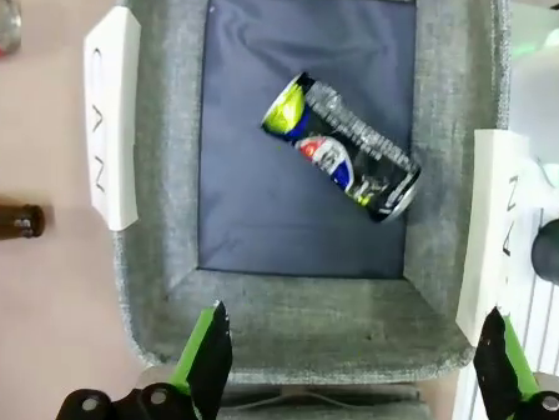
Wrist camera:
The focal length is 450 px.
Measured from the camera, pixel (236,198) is 35.1cm away.
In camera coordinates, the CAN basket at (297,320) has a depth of 31.5cm.
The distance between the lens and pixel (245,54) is 33.8cm.
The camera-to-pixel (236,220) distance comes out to 35.2cm.
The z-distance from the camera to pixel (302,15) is 33.3cm.
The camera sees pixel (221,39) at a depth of 33.5cm.
